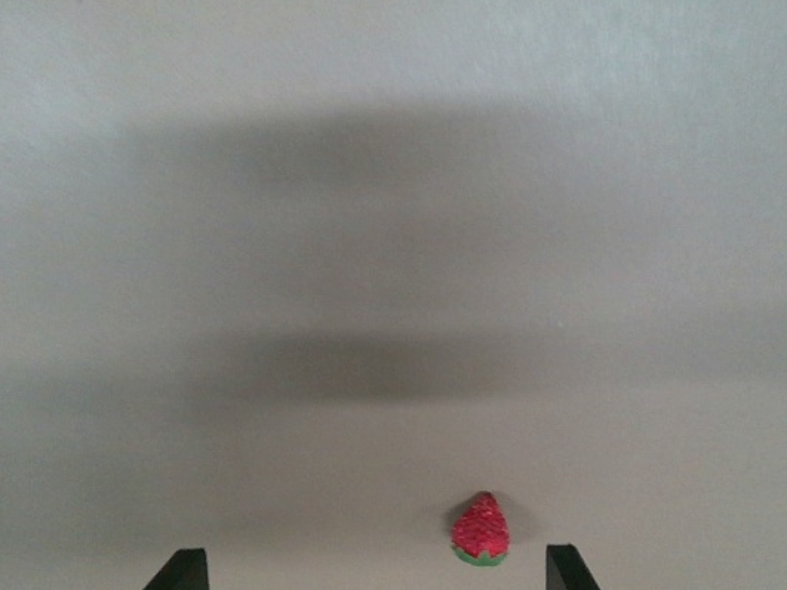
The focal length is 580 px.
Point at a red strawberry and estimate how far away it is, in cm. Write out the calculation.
Position in the image: (480, 532)
Edge pixels: (480, 494), (480, 565)
Span in the image = 565 − 494 = 71 px
Real span ≈ 3.6 cm
Distance = focal length × real span ÷ span in the image = 580 × 3.6 ÷ 71 = 29.4 cm
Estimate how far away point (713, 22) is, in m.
0.218
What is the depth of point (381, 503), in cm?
32.6
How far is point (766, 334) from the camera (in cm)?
26.5
